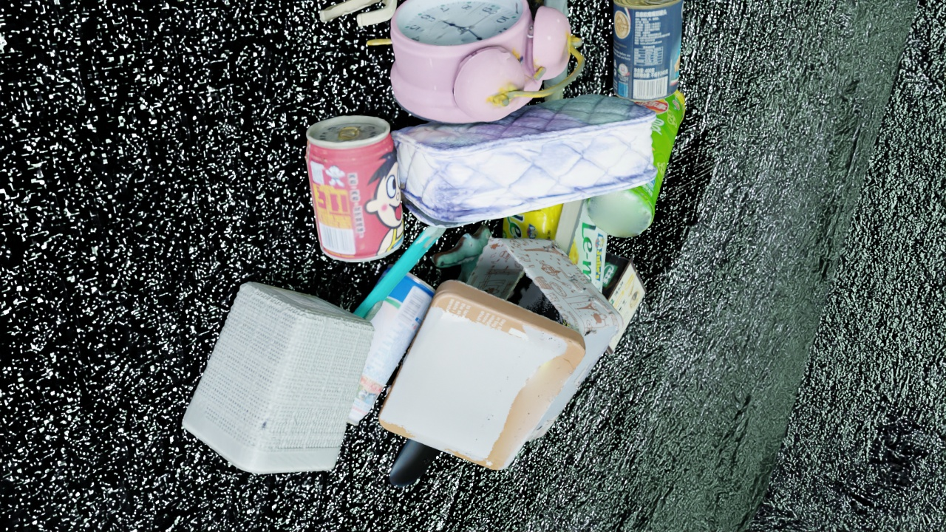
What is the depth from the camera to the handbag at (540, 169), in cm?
53.6
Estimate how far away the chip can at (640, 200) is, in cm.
77.8
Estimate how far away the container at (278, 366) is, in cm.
50.2
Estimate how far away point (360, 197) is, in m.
0.475
